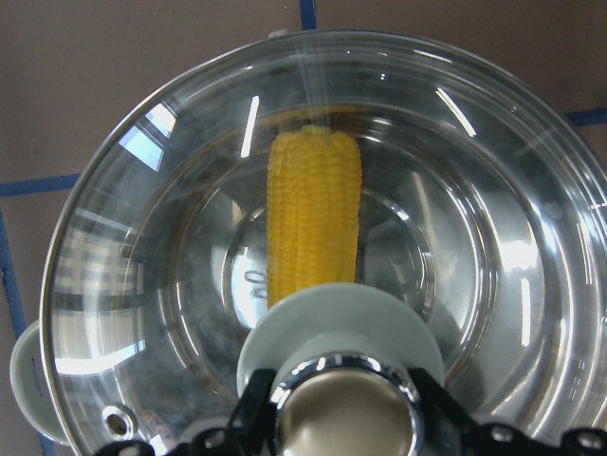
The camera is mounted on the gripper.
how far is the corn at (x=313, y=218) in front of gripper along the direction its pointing Ignoring sideways offset, the corn at (x=313, y=218) is ahead of the fingertips along the tool axis by 2.6in.
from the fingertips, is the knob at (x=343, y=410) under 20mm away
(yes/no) No.
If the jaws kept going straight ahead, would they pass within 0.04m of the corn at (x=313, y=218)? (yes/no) No.
